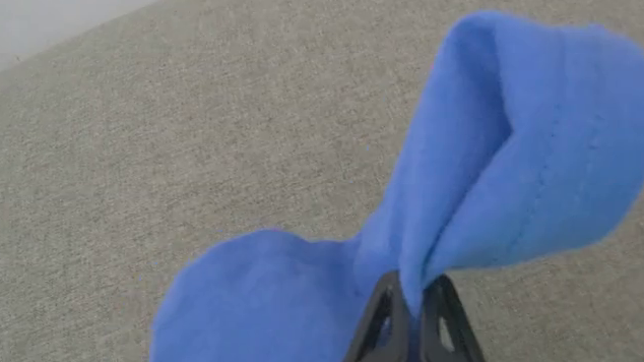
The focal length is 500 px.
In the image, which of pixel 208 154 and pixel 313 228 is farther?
pixel 208 154

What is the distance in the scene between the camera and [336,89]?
24.5 centimetres

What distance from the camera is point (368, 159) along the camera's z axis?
0.718ft

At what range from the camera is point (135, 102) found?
28.4cm

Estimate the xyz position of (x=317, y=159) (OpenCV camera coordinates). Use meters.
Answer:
(-0.002, -0.009, 0.226)

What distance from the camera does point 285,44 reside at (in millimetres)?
274

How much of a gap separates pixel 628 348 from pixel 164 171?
0.209 metres

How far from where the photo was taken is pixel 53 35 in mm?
467

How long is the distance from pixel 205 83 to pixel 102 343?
0.435 ft

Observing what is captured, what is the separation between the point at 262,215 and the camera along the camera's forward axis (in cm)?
22.0

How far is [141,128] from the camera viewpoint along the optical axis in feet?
0.887

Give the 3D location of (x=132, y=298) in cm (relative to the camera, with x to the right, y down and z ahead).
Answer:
(-7.6, 4.8, 21.8)

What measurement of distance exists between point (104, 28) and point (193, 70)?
109 millimetres

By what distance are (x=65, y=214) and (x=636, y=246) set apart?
24.8cm

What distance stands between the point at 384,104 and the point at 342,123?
0.021 m

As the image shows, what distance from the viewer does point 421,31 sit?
9.88 inches

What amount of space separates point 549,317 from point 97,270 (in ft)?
0.612

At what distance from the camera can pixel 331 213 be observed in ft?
0.688

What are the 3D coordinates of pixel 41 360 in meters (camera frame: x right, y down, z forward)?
(-0.111, 0.072, 0.217)
